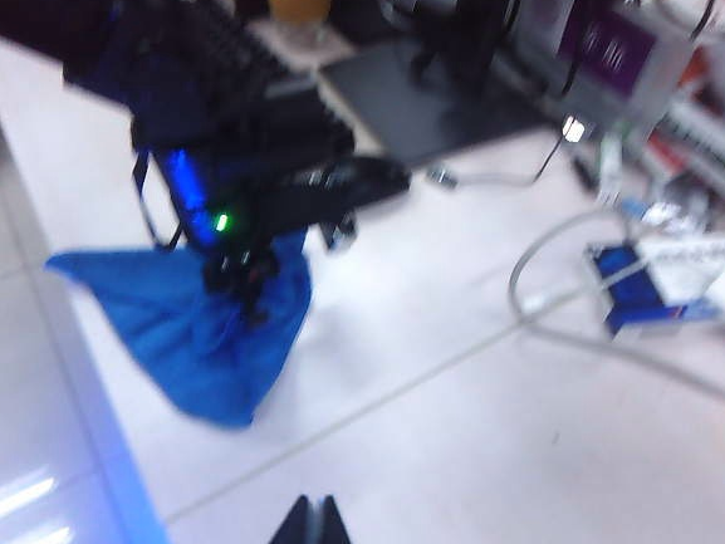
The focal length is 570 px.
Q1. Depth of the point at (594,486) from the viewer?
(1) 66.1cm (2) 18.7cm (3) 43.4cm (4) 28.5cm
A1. 3

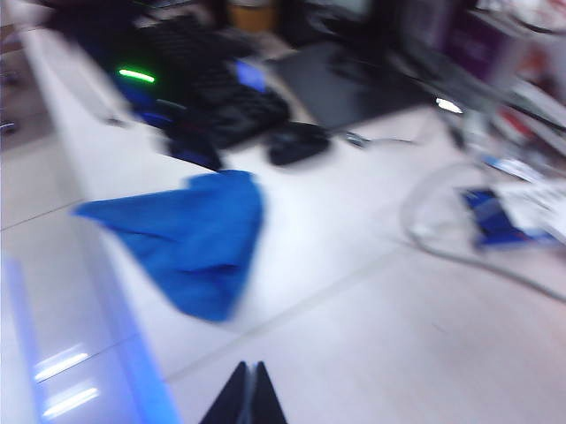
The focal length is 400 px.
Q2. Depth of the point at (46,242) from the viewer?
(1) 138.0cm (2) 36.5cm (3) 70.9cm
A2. 1

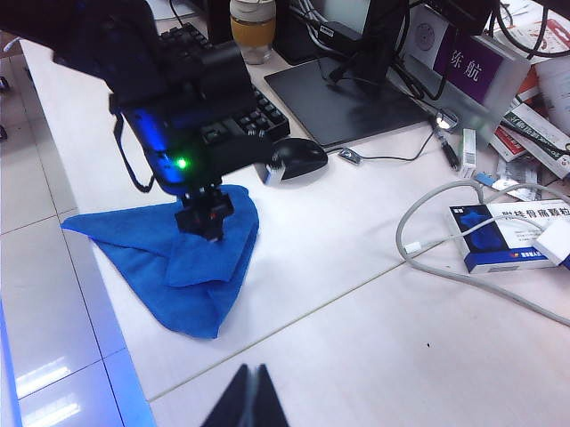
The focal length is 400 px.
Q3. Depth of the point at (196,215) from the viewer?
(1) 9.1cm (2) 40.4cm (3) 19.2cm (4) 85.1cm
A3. 2

